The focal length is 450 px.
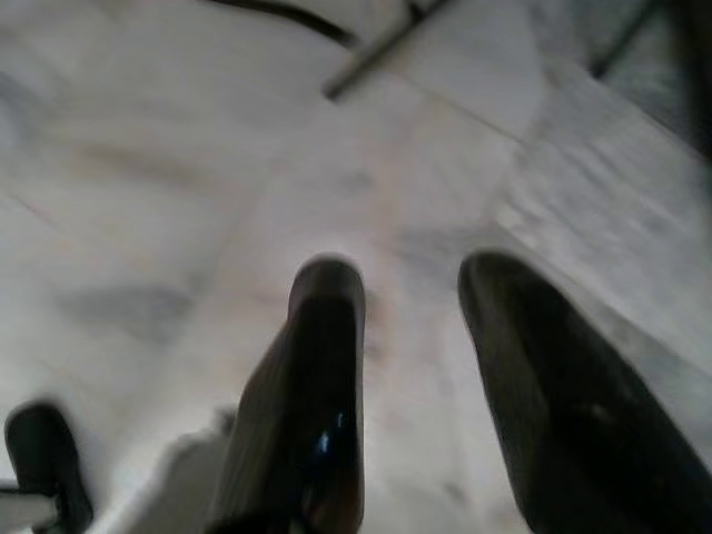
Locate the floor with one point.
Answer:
[168, 166]

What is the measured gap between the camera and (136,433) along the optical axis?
0.633 metres

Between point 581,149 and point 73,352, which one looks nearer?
point 73,352

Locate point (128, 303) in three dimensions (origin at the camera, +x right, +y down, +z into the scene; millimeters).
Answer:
(-329, 54, 642)

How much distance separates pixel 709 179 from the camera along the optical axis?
0.737 metres

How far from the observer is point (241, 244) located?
65.9cm

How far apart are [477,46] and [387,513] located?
74.6cm

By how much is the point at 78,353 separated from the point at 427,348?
0.503 meters

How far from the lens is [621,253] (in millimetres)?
710

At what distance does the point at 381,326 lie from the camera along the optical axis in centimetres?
67.0

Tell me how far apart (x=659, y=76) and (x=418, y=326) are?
23.46 inches

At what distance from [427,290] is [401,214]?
12.3cm

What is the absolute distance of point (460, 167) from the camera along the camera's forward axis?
2.279ft

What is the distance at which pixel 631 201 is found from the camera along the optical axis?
717 millimetres

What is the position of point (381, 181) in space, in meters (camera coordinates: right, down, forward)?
(0.036, -0.126, 0.681)

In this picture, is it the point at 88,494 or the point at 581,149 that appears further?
the point at 581,149

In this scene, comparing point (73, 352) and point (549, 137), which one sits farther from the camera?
point (549, 137)

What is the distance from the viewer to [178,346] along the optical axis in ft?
2.109
